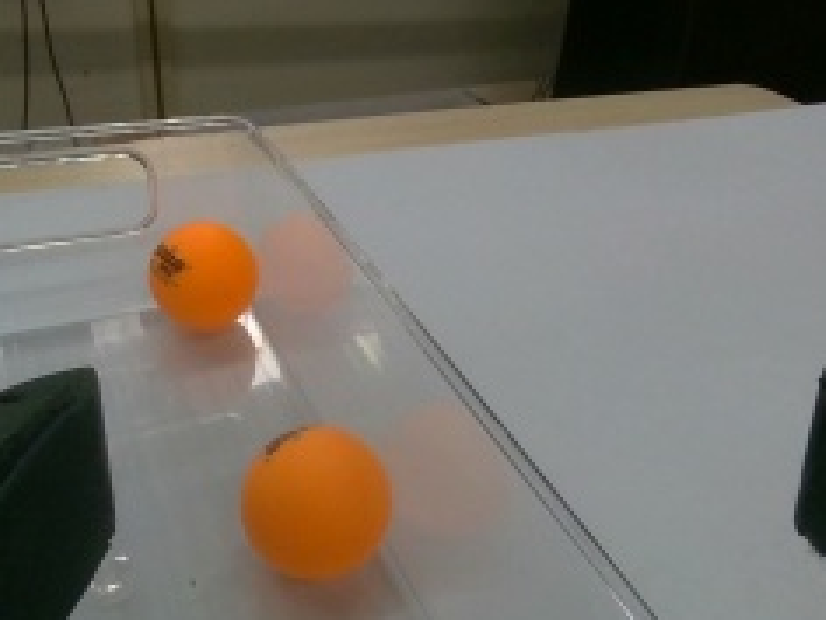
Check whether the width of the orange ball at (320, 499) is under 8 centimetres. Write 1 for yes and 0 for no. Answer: 1
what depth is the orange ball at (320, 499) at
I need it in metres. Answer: Around 0.190 metres.
